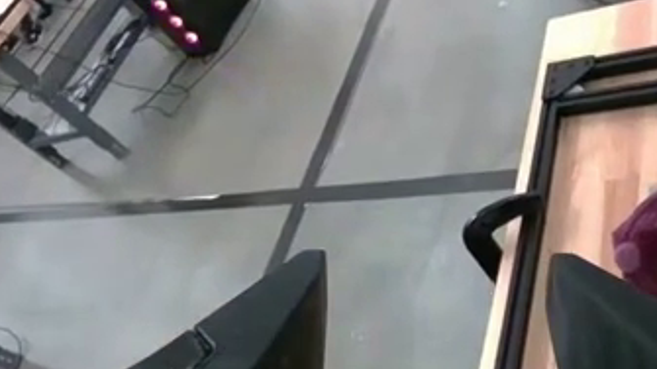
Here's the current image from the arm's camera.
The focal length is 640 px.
Give me the direct distance from the surface at x=579, y=173 to the surface at x=171, y=158. Tell me briefly.

Straight line: 2.60 metres.

Is the surface at x=579, y=173 more than 1.4 metres from where the picture was taken? Return a boolean.

False

I need to know if the surface at x=348, y=30 is closer than 6 metres to the camera. Return a boolean.

True

